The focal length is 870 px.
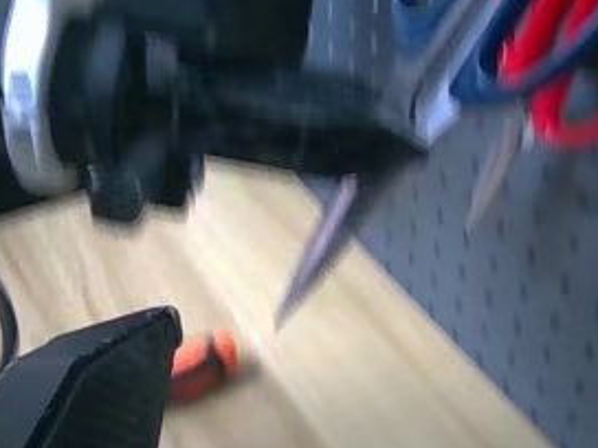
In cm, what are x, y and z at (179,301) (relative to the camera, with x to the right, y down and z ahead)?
(-7.2, 4.8, 54.0)

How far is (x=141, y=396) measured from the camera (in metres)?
0.094

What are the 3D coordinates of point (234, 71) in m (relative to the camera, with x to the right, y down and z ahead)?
(-0.018, -0.045, 0.260)

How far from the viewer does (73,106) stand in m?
0.245

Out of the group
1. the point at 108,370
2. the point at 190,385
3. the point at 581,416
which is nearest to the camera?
the point at 108,370

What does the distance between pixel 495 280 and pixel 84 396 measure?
0.375 metres

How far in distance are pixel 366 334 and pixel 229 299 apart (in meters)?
0.089

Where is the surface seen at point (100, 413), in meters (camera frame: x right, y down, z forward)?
(-0.018, 0.018, 0.083)

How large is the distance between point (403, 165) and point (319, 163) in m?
0.024

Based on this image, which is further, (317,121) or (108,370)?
(317,121)

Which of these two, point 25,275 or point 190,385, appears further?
point 25,275

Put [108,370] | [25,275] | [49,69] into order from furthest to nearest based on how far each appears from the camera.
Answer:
1. [25,275]
2. [49,69]
3. [108,370]

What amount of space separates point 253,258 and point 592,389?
251 millimetres

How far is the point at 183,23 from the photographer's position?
24.7cm

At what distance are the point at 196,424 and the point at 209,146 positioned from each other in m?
0.248

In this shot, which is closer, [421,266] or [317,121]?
[317,121]

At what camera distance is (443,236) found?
1.540 feet

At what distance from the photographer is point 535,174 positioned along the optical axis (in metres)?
0.375

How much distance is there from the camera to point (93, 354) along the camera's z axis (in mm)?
84

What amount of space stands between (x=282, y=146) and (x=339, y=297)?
29.5 centimetres

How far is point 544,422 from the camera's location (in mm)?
435

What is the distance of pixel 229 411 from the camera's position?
0.469 metres

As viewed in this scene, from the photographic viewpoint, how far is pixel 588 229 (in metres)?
0.353
